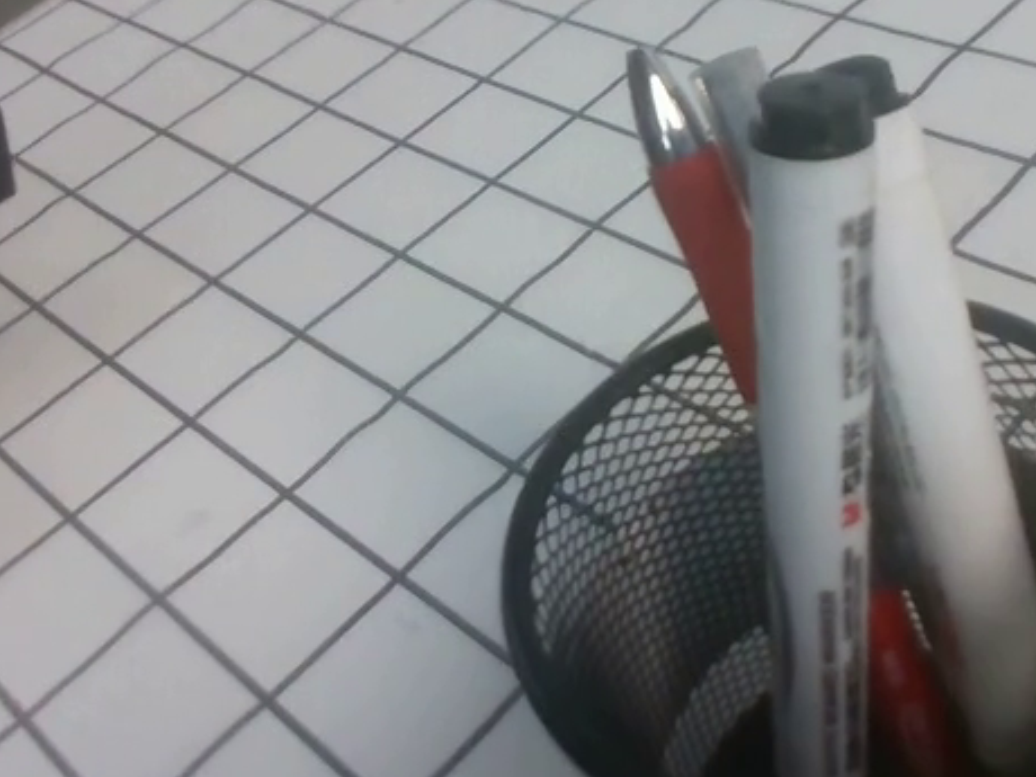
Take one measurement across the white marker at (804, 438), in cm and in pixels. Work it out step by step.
Actual span ≈ 1.4 cm
Edge pixels: (760, 438), (868, 438)
Span in pixels = 868 − 760 = 108 px
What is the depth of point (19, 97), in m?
0.548
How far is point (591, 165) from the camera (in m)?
0.427
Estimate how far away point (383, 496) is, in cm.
34.2
